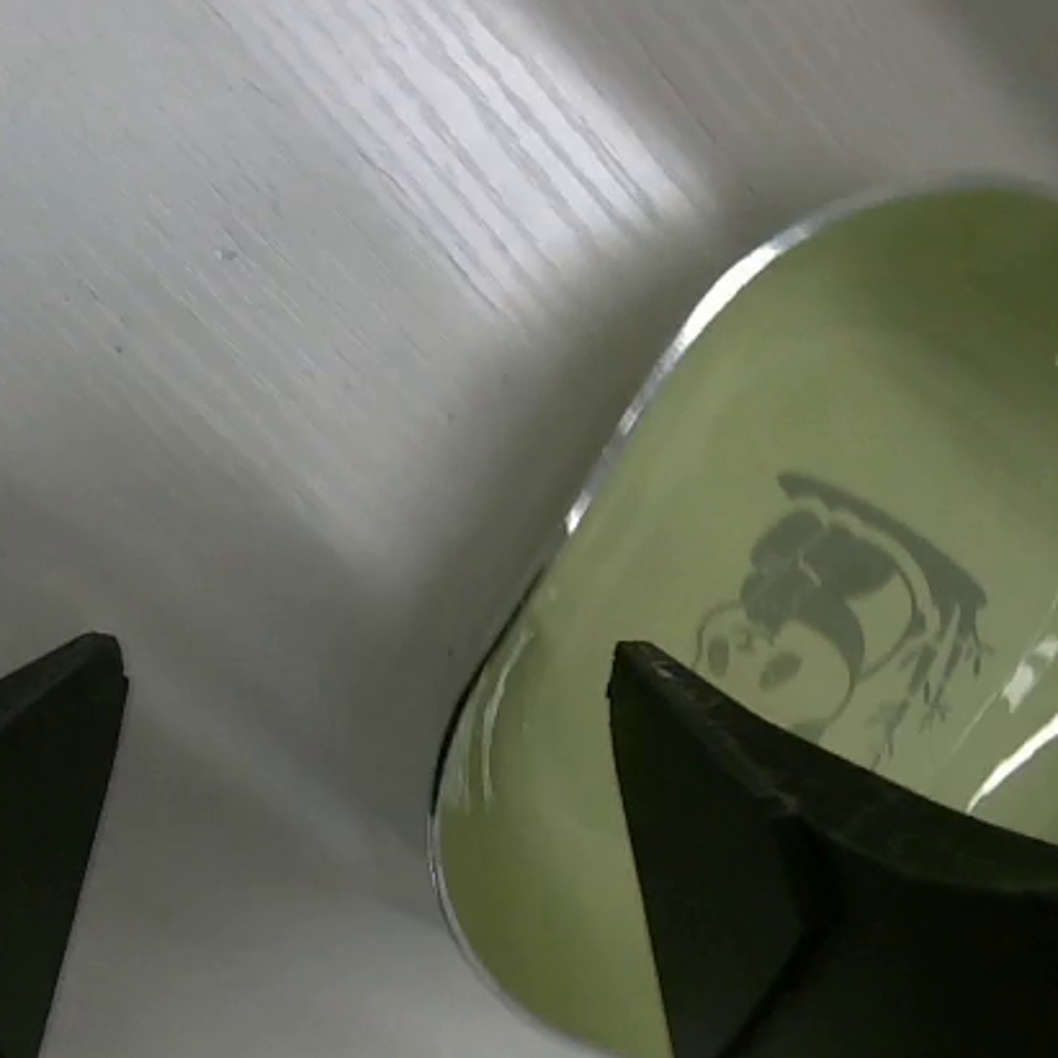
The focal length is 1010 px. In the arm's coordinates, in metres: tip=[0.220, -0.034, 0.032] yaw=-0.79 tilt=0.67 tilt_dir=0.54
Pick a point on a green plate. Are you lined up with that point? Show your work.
Green plate: pixel (912, 498)
Where the gripper would land if lowered vertically: (339, 611)
Error right in the picture ~ 0.104 m
Error up in the picture ~ 0.018 m
Picture right, in the arm's axes = (cos(yaw), sin(yaw)) = (cos(-0.79), sin(-0.79)) = (0.704, -0.710)
Picture up, in the arm's axes = (-sin(yaw), cos(yaw)) = (0.710, 0.704)
Move = error right * picture right + error up * picture up = 0.104 * (0.704, -0.710) + 0.018 * (0.710, 0.704) = (0.086, -0.061) m
New position = tip + move = (0.220, -0.034) + (0.086, -0.061) = (0.306, -0.095) m
Distance to move = sqrt(0.086**2 + (-0.061)**2) = 0.105 m
Lined up (within 0.02 m)? 0.105 >= 0.02, so no
